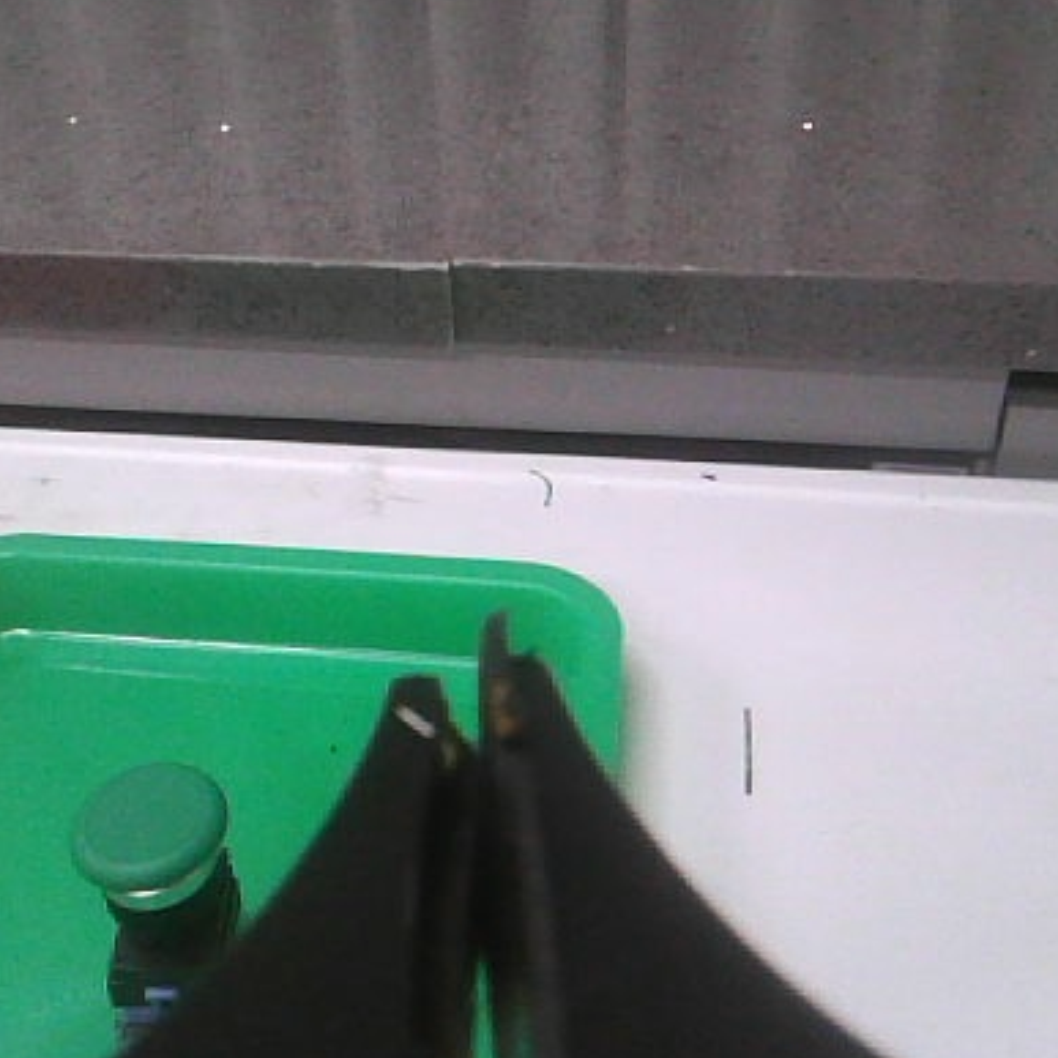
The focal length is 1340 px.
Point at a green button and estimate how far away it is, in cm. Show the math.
Pixel: (148, 835)
Edges: (75, 836), (225, 836)
Size in the image = 225 − 75 = 150 px
Actual size ≈ 3.5 cm
Distance from the camera = focal length × actual size / size in the image = 1340 × 3.5 / 150 = 31.3 cm
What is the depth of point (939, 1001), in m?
0.362
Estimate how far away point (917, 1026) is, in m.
0.357
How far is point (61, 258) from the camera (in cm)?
57.4
